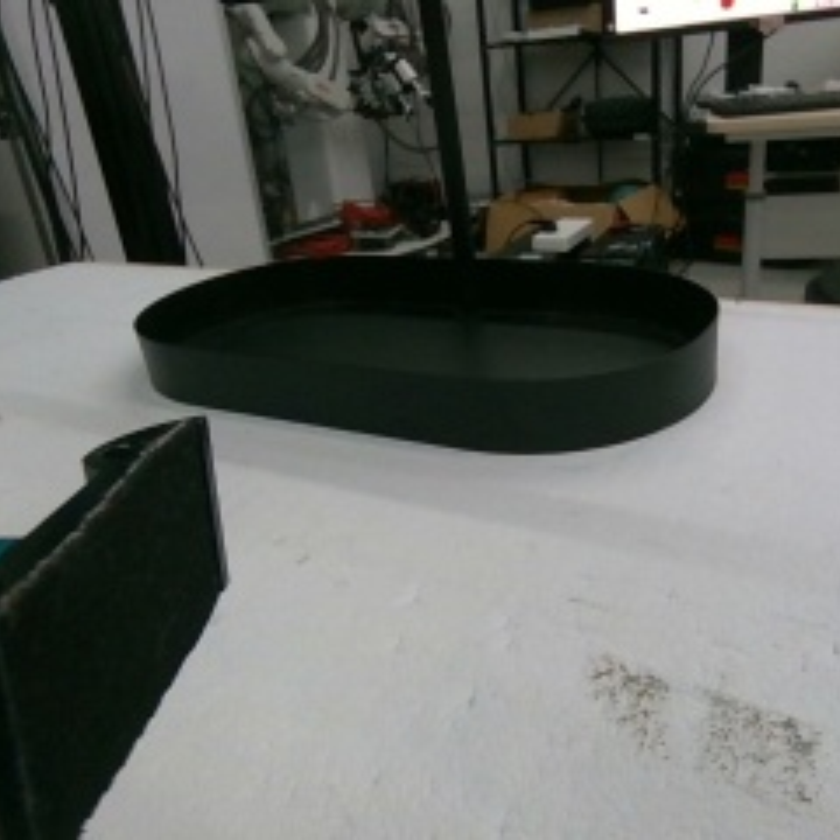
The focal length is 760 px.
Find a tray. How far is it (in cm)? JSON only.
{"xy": [470, 355], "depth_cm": 37.6}
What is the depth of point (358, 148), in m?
3.089
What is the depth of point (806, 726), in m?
0.158
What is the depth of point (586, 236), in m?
1.851
